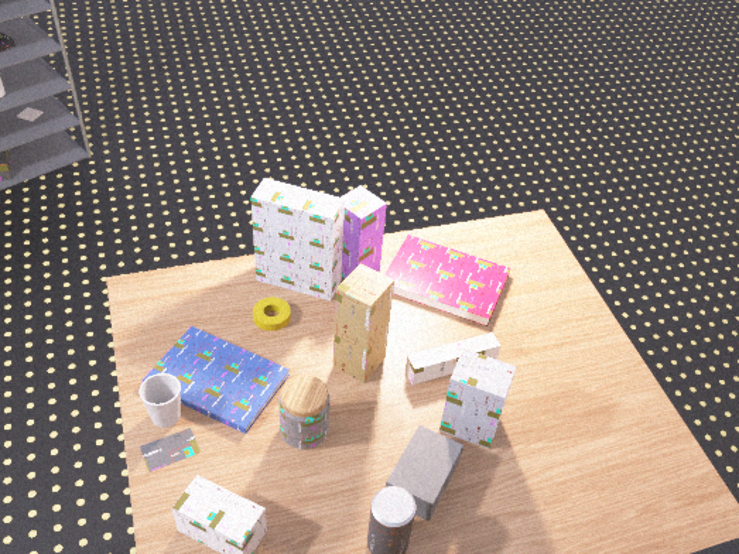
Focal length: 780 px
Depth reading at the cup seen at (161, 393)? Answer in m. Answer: 1.36
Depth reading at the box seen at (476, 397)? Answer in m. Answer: 1.27
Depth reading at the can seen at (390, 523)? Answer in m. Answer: 1.12
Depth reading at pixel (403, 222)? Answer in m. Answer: 2.99
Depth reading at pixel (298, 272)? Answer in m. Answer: 1.55
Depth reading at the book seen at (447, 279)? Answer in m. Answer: 1.61
